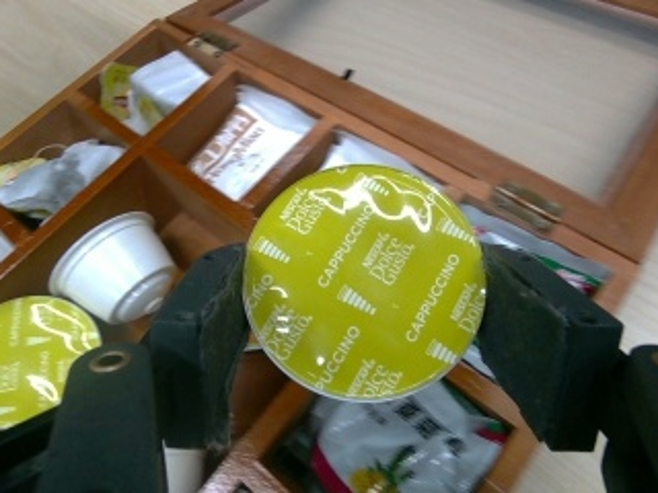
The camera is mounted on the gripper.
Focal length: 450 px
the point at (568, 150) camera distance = 23.6 cm
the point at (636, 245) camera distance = 15.7 cm
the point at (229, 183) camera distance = 20.3 cm
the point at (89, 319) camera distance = 18.7 cm
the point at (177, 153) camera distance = 21.0 cm
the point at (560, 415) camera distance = 6.9 cm
